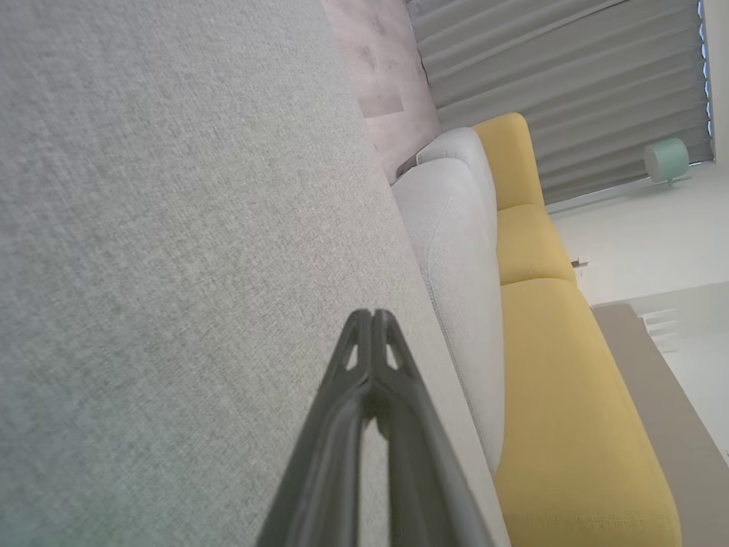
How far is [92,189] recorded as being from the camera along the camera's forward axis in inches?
4.39

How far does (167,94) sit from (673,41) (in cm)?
384.7

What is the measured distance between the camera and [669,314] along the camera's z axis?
1.693 metres

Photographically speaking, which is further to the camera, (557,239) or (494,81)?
(494,81)

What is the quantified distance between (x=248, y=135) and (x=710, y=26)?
376.6cm

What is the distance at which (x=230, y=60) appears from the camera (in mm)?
184

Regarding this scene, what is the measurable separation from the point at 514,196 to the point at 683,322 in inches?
51.68

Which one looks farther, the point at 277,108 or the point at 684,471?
the point at 684,471

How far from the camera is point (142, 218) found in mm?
123

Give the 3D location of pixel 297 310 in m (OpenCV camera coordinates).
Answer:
(-0.033, 0.018, 0.183)

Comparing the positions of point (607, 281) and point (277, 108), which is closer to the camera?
point (277, 108)

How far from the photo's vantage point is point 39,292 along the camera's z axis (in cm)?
9.4

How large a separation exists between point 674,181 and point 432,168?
2693 mm

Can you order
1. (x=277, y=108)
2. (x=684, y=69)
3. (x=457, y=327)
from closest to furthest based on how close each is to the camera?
(x=277, y=108)
(x=457, y=327)
(x=684, y=69)

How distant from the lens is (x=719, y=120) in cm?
269.7

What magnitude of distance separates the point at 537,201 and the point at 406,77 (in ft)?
4.032

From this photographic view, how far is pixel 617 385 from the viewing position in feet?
3.314

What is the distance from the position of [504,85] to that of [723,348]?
2496 mm

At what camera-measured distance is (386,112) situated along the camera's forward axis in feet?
5.961

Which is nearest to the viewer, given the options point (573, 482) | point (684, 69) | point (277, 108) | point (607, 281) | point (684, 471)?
point (277, 108)

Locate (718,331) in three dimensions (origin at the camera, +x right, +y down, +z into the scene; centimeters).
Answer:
(157.0, 25.7, 158.5)

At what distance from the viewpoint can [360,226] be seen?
273 millimetres

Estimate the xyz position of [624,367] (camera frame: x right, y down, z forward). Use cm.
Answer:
(99.4, 35.9, 139.3)
